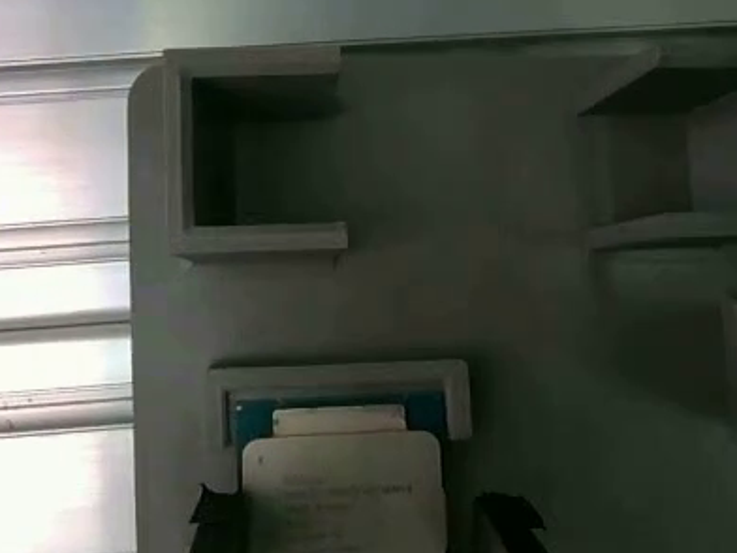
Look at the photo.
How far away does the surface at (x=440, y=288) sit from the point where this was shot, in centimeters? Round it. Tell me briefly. The camera sees the surface at (x=440, y=288) at a depth of 18 centimeters.
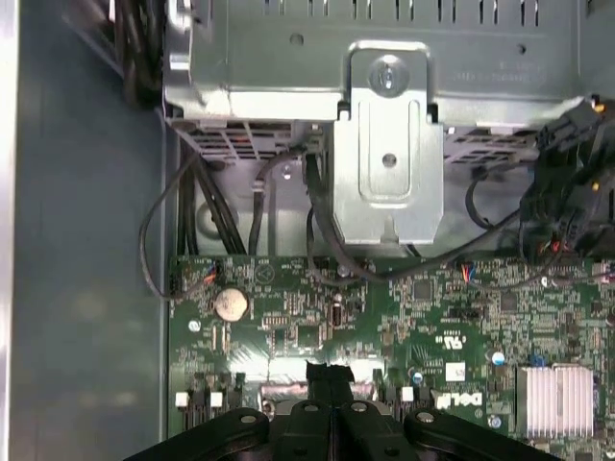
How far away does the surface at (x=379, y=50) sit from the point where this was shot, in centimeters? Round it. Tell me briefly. The camera sees the surface at (x=379, y=50) at a depth of 17 centimeters.
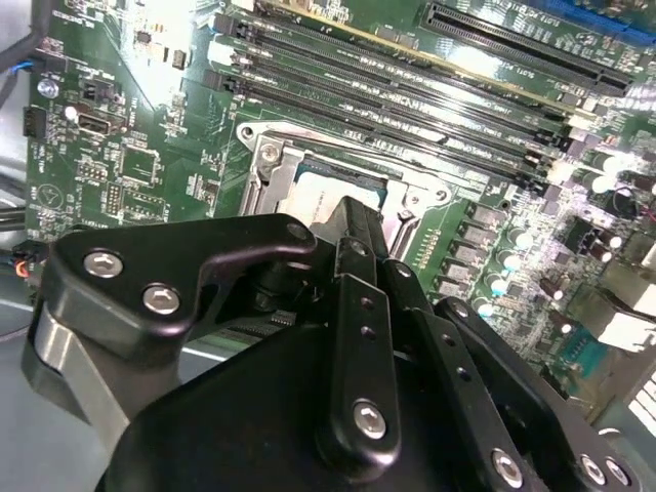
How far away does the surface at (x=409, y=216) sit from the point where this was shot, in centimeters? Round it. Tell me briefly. The camera sees the surface at (x=409, y=216) at a depth of 20 centimeters.
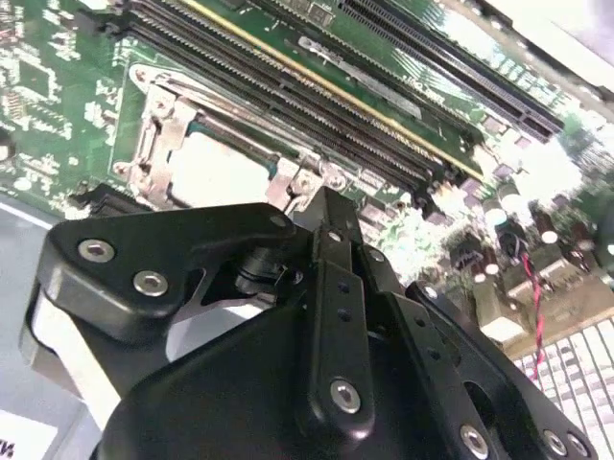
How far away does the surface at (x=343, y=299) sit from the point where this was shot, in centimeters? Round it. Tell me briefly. The camera sees the surface at (x=343, y=299) at a depth of 9 centimeters.
